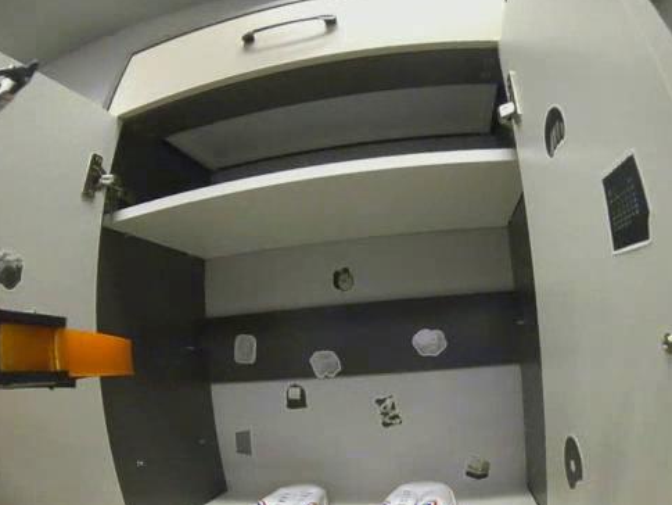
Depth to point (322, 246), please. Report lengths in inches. ~27.7in.
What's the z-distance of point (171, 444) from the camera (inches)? ~21.5in.
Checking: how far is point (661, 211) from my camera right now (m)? ~0.130m.
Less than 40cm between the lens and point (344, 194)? No.
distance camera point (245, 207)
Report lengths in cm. ~52.9cm.
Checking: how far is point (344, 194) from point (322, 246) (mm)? ~205mm.
